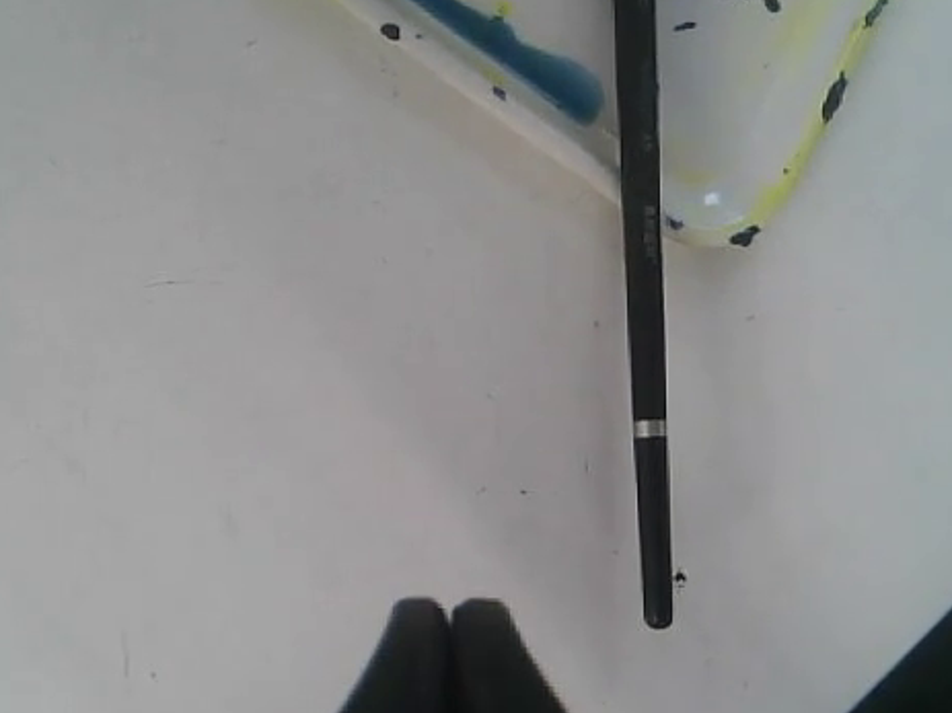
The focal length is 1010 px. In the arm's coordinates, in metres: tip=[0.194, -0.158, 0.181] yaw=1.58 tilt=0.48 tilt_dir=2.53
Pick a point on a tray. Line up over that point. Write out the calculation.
Tray: pixel (763, 38)
Going straight down, the gripper lands at: (265, 534)
Error right in the picture ≈ 0.151 m
Error up in the picture ≈ 0.152 m
Picture right, in the arm's axes = (cos(yaw), sin(yaw)) = (cos(1.58), sin(1.58)) = (-0.009, 1.000)
Picture up, in the arm's axes = (-sin(yaw), cos(yaw)) = (-1.000, -0.009)
Move = error right × picture right + error up × picture up = 0.151 × (-0.009, 1.000) + 0.152 × (-1.000, -0.009) = (-0.153, 0.150) m
Goal = tip + move = (0.194, -0.158) + (-0.153, 0.150) = (0.041, -0.008) m
Length of the move = √((-0.153)² + 0.150²) = 0.214 m
Lined up already (within 0.02 m)? 0.214 ≥ 0.02, so no
